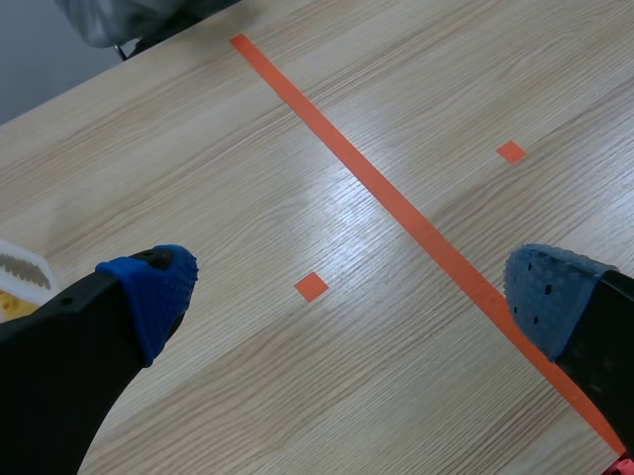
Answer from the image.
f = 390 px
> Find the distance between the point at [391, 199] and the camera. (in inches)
13.3 inches
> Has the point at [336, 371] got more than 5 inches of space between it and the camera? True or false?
true
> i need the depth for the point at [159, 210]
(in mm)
367 millimeters
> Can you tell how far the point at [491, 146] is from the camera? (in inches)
13.7 inches
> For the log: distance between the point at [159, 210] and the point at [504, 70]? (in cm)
36.3 centimeters
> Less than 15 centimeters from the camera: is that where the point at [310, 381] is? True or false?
false
